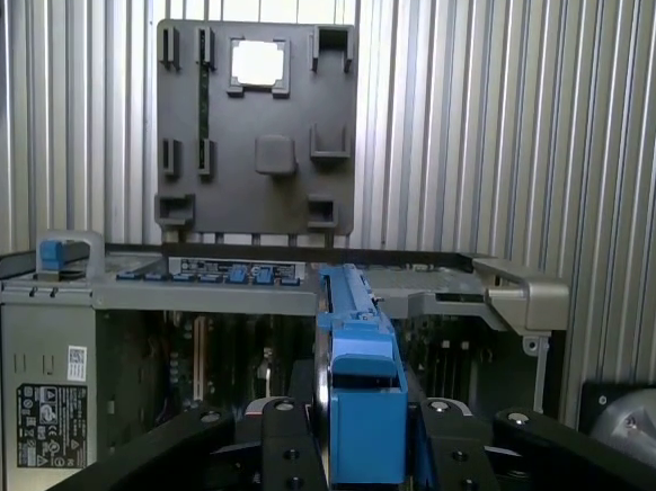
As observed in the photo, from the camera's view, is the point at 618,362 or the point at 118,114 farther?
the point at 618,362

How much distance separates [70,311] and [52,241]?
0.052 meters

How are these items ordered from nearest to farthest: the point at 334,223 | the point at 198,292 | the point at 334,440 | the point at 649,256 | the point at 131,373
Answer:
the point at 334,440 < the point at 198,292 < the point at 131,373 < the point at 334,223 < the point at 649,256

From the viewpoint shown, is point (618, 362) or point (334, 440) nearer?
point (334, 440)

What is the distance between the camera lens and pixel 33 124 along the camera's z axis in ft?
1.499

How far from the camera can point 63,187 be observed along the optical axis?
46.4cm

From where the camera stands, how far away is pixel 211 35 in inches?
17.15

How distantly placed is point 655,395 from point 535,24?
1.388 ft

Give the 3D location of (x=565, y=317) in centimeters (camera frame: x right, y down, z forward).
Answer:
(17.2, 5.2, 32.5)

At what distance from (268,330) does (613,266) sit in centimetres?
39.1

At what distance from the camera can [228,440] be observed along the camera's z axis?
10.5 centimetres

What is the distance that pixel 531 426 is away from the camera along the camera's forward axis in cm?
10.5

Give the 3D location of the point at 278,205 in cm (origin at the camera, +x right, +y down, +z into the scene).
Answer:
(-5.2, -4.2, 47.2)

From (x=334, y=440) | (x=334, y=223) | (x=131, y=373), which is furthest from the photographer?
(x=334, y=223)

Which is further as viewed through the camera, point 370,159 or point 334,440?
point 370,159

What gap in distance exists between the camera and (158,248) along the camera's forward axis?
18.40 inches

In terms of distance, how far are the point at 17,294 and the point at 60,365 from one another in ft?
0.192

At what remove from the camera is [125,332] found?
1.205ft

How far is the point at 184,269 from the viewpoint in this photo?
1.466 feet

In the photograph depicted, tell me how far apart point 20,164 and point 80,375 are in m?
0.274

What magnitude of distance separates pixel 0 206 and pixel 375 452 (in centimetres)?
51.2

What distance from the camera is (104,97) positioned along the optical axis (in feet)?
1.499

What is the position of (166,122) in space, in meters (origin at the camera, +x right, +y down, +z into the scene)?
(-0.167, -0.128, 0.455)
